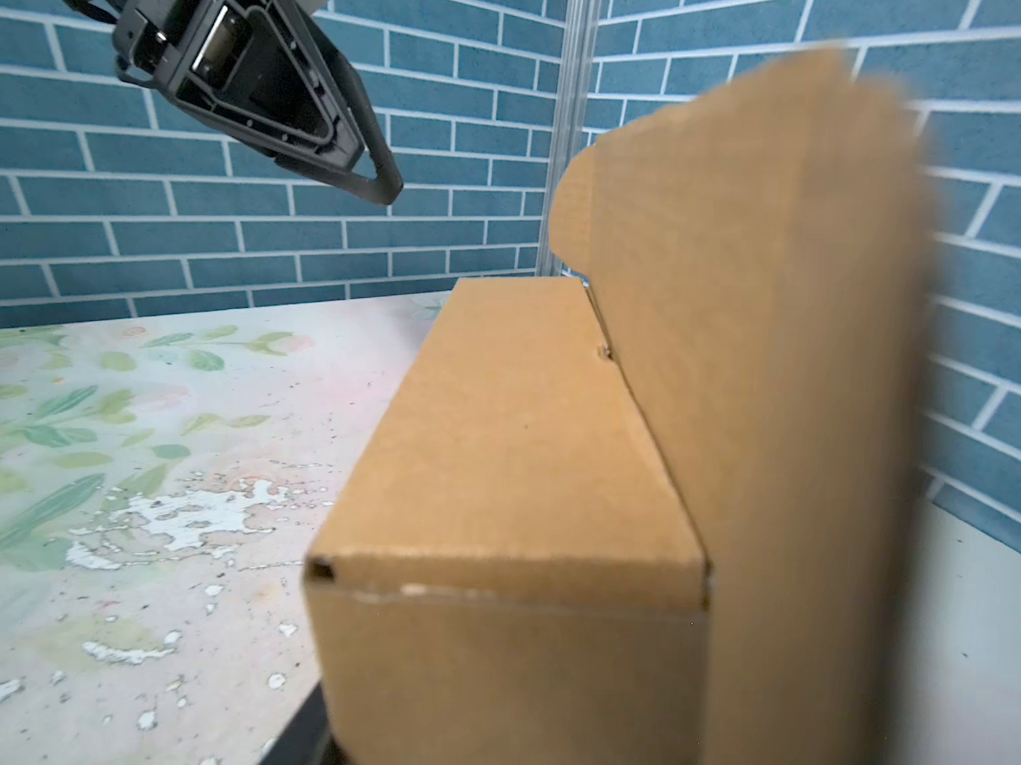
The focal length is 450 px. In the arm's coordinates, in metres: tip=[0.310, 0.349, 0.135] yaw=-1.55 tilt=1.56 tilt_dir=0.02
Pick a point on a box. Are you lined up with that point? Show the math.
Box: at (510, 492)
Where the gripper would land if it went straight down: (491, 641)
Gap right in the image: about -0.001 m
Gap up in the image: about -0.011 m (as if seen from straight overhead; perspective puts the point's pixel above the landing spot)
Image right, in the arm's axes = (cos(yaw), sin(yaw)) = (cos(-1.55), sin(-1.55)) = (0.021, -1.000)
Image up, in the arm's axes = (-sin(yaw), cos(yaw)) = (1.000, 0.021)
Move = gap right * image right + gap up * image up = -0.001 * (0.021, -1.000) + (-0.011) * (1.000, 0.021) = (-0.011, 0.001) m
New position = tip + move = (0.310, 0.349) + (-0.011, 0.001) = (0.299, 0.350) m
Length of the move = sqrt((-0.011)^2 + 0.001^2) = 0.011 m
Lined up (within 0.02 m)? 0.011 < 0.02, so yes
